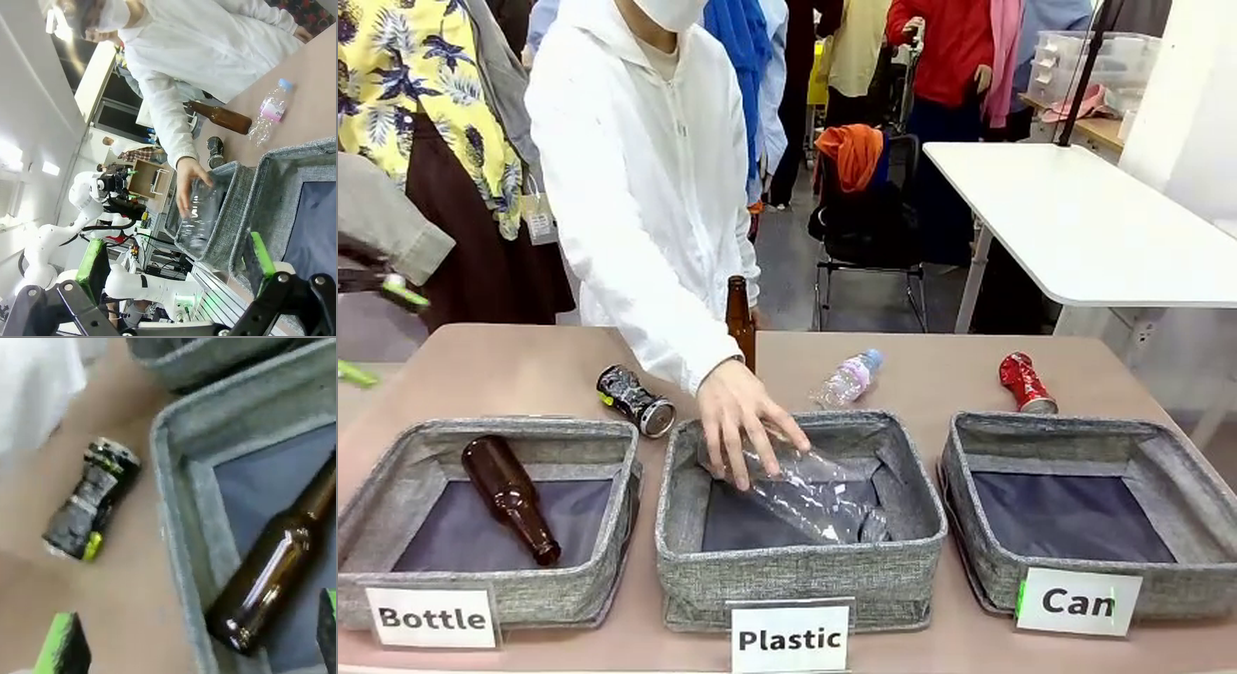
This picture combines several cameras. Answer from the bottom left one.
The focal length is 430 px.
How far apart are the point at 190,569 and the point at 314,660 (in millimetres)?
134

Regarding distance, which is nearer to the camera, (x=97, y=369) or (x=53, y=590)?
(x=53, y=590)

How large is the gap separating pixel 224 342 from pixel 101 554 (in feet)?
0.832

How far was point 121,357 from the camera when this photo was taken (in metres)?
0.517

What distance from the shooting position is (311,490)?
13.17 inches

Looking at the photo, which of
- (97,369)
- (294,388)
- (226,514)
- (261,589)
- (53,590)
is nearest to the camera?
(261,589)

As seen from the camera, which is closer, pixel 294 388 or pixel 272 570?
pixel 272 570

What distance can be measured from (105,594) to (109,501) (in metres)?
0.099

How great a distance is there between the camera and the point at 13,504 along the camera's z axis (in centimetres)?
53.8

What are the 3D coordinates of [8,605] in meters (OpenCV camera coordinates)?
(-0.201, 0.126, 0.505)

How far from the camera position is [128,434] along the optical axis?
48.3 centimetres

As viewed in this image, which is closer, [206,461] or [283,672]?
[283,672]

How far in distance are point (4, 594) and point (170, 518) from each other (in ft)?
0.939

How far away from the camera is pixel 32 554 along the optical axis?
0.505m

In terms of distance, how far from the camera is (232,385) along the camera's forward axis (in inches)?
13.81

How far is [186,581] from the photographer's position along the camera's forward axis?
33.3cm

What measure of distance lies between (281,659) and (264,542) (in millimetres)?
109

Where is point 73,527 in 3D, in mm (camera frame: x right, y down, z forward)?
(-97, 22, 431)

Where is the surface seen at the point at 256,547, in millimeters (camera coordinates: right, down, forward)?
(70, 33, 334)

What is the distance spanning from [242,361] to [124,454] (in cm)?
14.9

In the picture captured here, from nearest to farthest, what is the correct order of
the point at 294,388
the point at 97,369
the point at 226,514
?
the point at 294,388, the point at 226,514, the point at 97,369

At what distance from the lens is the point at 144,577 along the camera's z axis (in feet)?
1.415

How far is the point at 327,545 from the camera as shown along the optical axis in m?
0.356
